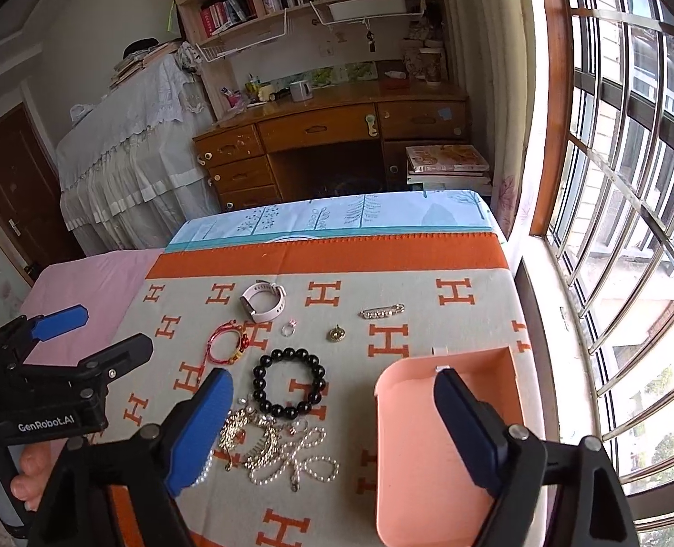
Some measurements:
How far from the camera would you say the spot at (399, 254) is? I'd say 421 millimeters.
Which has the lower depth value, the spot at (268, 183) or the spot at (537, 113)? The spot at (537, 113) is closer to the camera.
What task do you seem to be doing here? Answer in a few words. Tidying jewellery into a tray
Quick one: depth of the spot at (358, 455)? Looks like 241 millimeters.
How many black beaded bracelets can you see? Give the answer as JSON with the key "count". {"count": 1}
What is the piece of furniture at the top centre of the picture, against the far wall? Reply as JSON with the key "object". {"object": "wooden desk with drawers"}
From where the camera sits, does the spot at (142, 339) lie nearer than the pink tray at (432, 469)? (yes/no) Yes.
